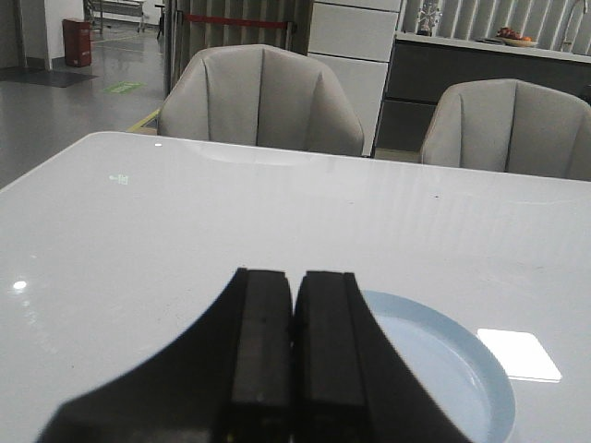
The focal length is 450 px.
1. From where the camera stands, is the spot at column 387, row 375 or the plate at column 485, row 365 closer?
From the camera's viewpoint, the closer of the spot at column 387, row 375 and the plate at column 485, row 365 is the spot at column 387, row 375.
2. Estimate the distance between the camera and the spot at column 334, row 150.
The camera's distance to the spot at column 334, row 150 comes out to 1105 mm.
